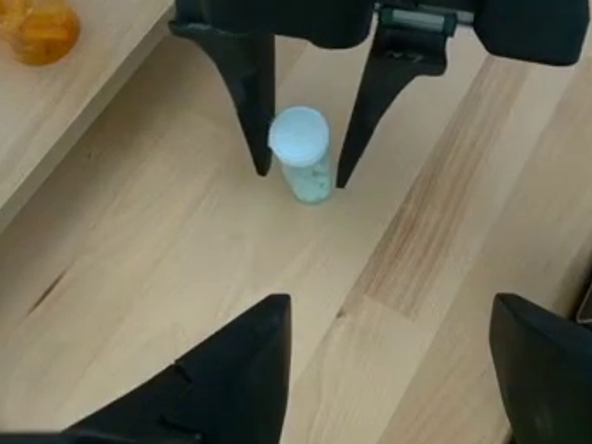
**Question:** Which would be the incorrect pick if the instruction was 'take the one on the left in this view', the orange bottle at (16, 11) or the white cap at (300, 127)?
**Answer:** the white cap

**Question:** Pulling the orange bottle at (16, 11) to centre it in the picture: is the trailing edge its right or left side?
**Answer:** left

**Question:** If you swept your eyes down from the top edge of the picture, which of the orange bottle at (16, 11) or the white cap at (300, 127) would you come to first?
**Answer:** the orange bottle

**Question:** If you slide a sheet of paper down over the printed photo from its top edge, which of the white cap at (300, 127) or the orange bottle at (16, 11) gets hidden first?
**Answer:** the orange bottle

